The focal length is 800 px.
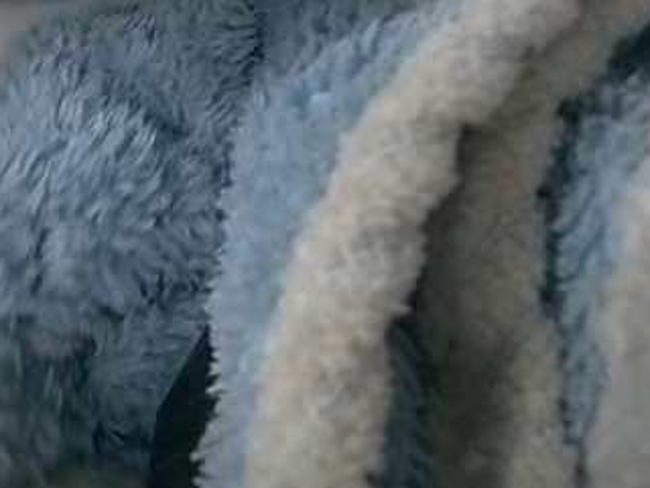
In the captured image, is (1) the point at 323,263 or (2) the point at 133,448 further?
(2) the point at 133,448

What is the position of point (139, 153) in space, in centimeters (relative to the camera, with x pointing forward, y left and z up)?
(7.8, 1.8, 0.9)

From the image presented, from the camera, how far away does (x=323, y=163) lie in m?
0.059

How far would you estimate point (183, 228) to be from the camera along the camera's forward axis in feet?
0.254

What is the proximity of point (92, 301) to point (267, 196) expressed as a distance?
0.072ft

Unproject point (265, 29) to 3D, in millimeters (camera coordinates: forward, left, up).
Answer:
(76, 6, 21)

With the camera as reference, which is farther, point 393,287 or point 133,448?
point 133,448

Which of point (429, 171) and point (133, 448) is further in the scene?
point (133, 448)

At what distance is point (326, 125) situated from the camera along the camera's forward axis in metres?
0.060

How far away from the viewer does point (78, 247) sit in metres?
0.073

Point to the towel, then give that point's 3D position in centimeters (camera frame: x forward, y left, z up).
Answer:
(307, 281), at (5.7, 0.1, -0.3)

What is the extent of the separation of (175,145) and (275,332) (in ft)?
0.096

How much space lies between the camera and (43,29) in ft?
0.260

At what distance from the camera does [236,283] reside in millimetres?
61

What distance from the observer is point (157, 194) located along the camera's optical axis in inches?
3.04

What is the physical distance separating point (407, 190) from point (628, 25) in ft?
0.072

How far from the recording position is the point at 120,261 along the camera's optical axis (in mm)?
75
